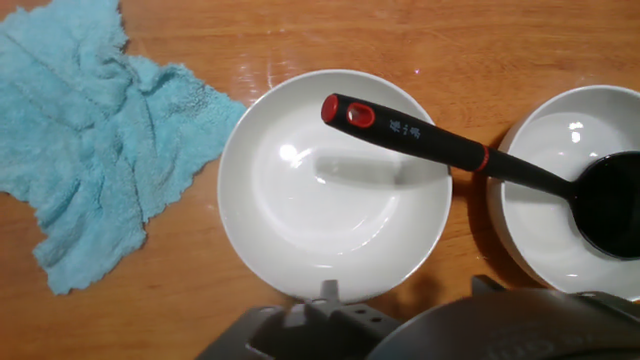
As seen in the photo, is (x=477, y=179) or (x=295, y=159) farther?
(x=477, y=179)

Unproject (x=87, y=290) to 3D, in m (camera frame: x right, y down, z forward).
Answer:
(-0.213, 0.097, 0.406)

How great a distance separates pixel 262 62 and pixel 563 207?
12.56 inches

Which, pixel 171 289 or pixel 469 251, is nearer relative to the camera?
pixel 171 289

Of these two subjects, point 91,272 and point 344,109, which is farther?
point 91,272

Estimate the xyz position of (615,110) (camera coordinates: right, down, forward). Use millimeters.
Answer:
(258, -64, 405)

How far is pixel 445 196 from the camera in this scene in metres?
0.357

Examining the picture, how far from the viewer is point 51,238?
395 millimetres

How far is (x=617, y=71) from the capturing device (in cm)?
46.2

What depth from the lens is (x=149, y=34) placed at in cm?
42.4

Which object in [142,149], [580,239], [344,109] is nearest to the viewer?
[344,109]

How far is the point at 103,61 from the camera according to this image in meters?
0.390

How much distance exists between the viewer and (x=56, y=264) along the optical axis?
0.401 m

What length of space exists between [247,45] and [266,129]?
0.323ft

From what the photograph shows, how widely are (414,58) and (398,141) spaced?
184mm

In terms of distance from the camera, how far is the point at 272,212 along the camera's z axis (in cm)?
41.2

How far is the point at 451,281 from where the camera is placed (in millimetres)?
437

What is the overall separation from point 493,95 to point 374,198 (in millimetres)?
160

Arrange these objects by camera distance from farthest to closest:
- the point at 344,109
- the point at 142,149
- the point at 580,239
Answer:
the point at 580,239 > the point at 142,149 > the point at 344,109

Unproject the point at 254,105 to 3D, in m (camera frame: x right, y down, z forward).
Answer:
(-0.055, -0.058, 0.344)

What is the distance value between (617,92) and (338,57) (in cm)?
24.4

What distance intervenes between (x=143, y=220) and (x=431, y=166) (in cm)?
26.0

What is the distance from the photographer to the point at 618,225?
0.419 meters
